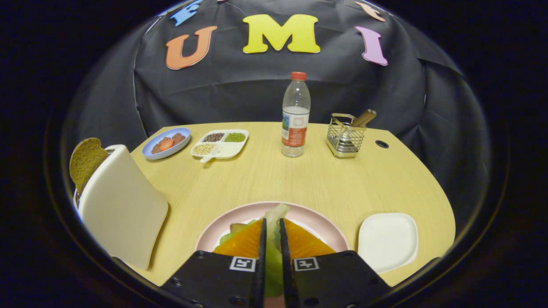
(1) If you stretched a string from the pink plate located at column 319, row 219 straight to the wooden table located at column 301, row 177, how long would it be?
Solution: About 13.2 cm.
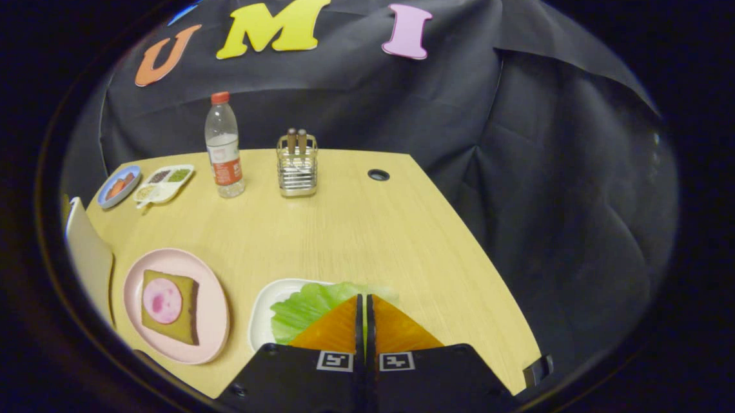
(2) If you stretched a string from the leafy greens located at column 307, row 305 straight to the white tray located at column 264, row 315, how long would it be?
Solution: About 6.1 cm.
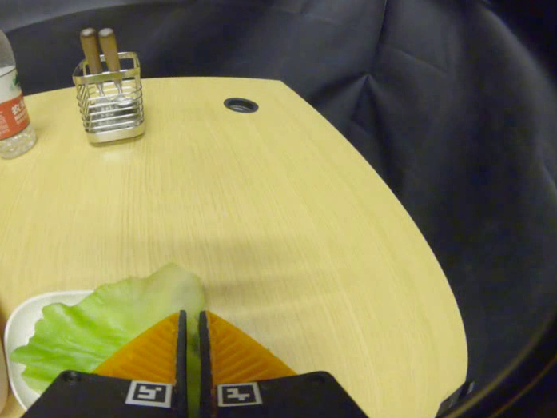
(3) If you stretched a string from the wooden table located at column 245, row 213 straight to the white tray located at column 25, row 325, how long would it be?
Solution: About 22.4 cm.
